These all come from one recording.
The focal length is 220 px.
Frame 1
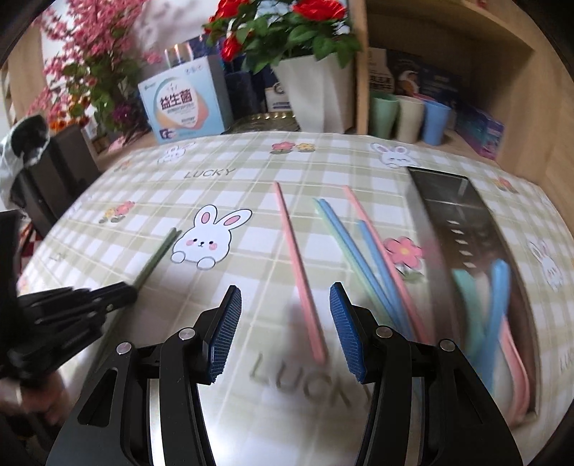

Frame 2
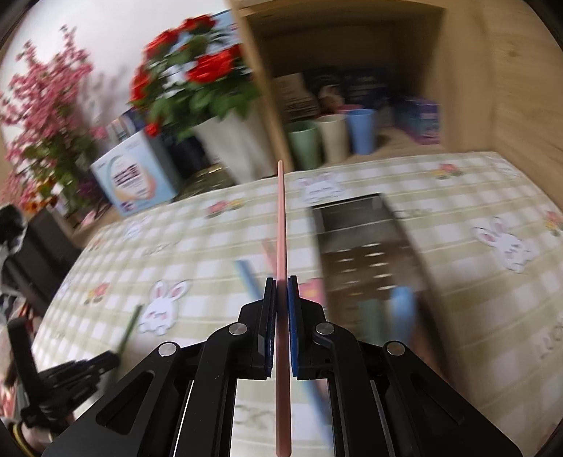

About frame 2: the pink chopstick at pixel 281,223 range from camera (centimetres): 16.1
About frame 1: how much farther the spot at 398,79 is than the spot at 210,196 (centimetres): 12.6
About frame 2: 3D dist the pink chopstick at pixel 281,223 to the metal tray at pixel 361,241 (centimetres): 14.4
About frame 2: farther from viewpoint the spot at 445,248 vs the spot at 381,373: spot at 445,248
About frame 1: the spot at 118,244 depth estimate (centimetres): 24.4
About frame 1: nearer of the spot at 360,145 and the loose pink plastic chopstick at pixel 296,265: loose pink plastic chopstick at pixel 296,265
